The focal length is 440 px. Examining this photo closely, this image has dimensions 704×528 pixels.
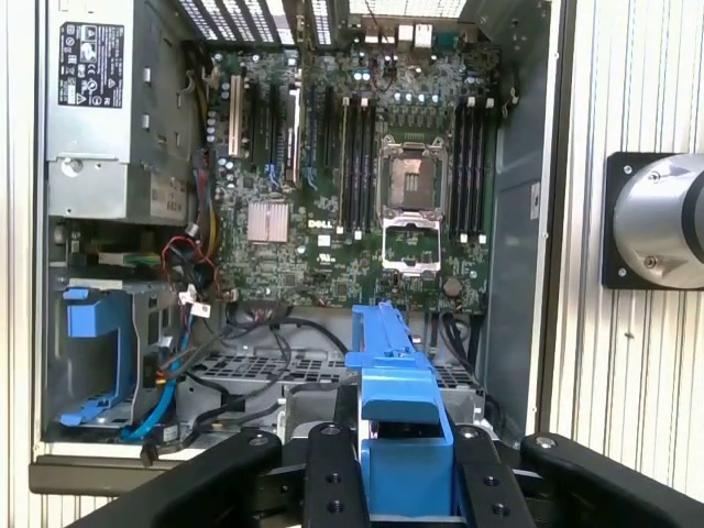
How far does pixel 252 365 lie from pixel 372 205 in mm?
221

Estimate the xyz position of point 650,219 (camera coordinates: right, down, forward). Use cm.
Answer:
(32.2, -5.5, 46.5)

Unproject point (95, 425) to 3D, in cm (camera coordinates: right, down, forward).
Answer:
(-21.9, 13.2, 36.8)

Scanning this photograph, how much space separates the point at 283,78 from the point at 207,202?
17.5 centimetres

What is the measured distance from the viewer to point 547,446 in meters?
0.110

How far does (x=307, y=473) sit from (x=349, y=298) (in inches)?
16.02

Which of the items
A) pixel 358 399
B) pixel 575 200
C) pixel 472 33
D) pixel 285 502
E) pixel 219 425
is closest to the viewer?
pixel 285 502

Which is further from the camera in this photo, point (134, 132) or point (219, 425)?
point (219, 425)

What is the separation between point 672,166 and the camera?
46.6 centimetres

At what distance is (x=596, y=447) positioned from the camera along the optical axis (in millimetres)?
529

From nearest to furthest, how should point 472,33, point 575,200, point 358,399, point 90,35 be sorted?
point 358,399, point 90,35, point 472,33, point 575,200

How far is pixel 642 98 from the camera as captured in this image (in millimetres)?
506

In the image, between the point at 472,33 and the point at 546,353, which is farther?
the point at 472,33

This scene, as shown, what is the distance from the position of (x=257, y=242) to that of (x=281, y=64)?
202 millimetres

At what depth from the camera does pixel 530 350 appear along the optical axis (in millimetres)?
354

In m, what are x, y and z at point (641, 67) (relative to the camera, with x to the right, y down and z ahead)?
(0.339, -0.237, 0.504)

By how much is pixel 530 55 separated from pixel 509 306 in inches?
9.30

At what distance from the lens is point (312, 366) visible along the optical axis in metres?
0.482

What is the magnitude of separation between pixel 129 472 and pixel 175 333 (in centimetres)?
13.1

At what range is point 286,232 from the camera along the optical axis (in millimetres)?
487

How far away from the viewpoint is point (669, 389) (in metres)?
0.527

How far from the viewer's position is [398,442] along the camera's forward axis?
0.354ft

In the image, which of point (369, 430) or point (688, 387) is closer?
point (369, 430)
